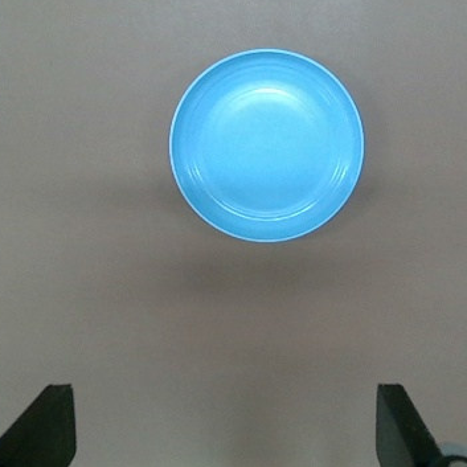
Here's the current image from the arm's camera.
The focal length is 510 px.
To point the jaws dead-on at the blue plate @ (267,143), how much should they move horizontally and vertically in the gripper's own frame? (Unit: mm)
right: 18 millimeters, then up: 90 millimeters
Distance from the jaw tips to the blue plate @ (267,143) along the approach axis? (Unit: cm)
approximately 38.1 centimeters
